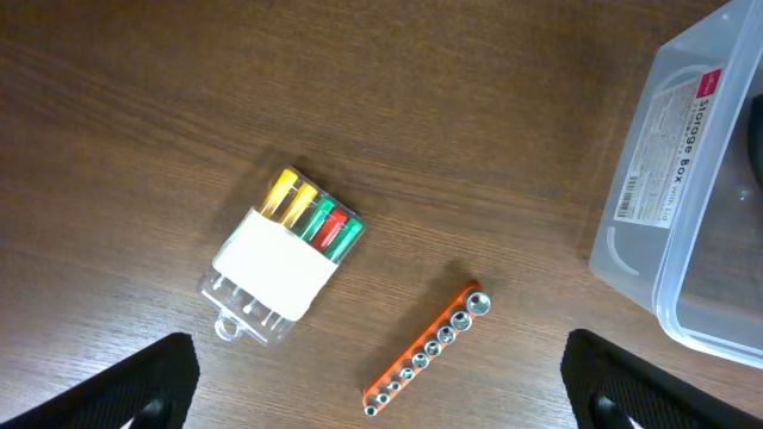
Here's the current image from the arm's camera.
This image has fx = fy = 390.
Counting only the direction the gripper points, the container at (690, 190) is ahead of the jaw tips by 0.088 meters.
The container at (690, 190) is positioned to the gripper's right.
